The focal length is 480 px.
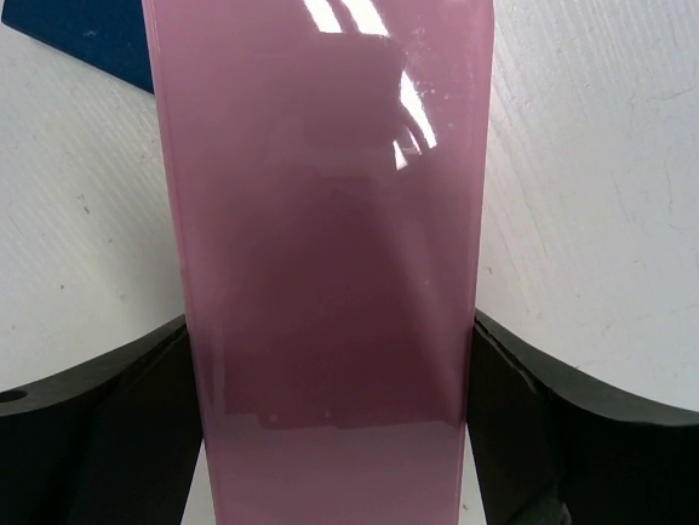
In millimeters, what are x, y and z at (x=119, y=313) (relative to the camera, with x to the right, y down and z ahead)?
(-95, 21, 197)

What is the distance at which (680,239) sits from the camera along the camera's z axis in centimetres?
18.5

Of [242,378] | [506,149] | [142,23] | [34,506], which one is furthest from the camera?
[506,149]

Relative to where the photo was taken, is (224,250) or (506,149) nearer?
(224,250)

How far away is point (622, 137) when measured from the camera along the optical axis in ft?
0.562

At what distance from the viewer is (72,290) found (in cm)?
19.3

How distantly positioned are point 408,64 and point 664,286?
0.523 ft

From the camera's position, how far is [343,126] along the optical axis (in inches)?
3.94

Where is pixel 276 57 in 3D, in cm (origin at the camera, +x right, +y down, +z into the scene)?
(-1.5, -4.1, 9.5)

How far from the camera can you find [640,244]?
185 millimetres

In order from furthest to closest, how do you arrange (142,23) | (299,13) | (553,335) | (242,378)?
(553,335), (142,23), (242,378), (299,13)

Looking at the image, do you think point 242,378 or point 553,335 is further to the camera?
point 553,335

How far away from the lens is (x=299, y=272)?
11.0cm

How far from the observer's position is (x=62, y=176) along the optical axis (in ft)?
0.583

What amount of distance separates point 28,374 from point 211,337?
14.5 cm

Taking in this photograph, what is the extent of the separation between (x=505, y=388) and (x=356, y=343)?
3.6cm

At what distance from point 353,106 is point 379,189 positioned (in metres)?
0.019

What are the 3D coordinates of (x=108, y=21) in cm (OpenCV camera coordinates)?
(-7.5, -7.5, 14.8)

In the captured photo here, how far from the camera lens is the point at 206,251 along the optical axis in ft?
0.350

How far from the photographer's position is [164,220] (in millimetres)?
183

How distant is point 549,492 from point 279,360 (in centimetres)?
6.5

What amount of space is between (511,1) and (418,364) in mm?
125

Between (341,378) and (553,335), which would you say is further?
(553,335)
